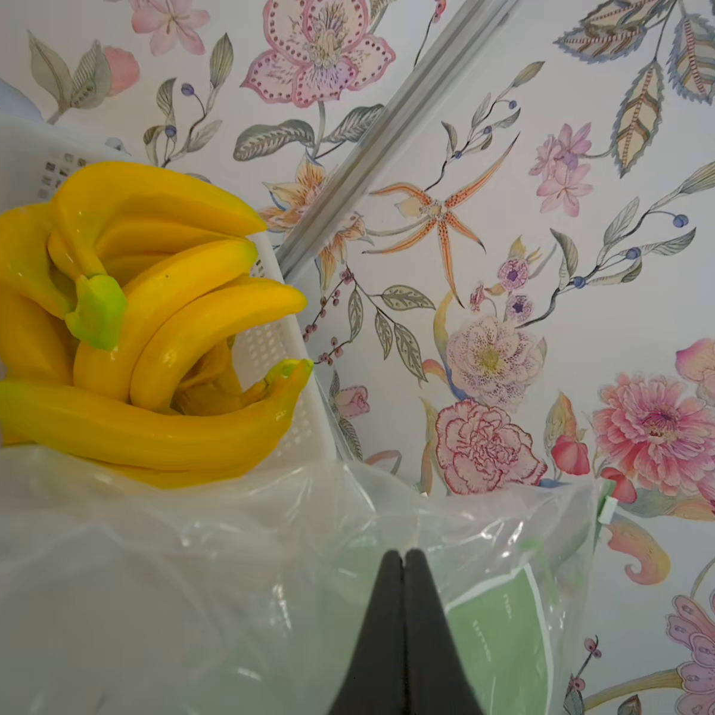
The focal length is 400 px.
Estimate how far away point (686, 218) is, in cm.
38.9
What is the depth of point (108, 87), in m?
0.366
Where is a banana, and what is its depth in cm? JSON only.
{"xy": [253, 301], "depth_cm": 35.3}
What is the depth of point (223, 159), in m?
0.480
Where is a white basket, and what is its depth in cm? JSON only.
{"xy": [23, 155], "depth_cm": 35.4}
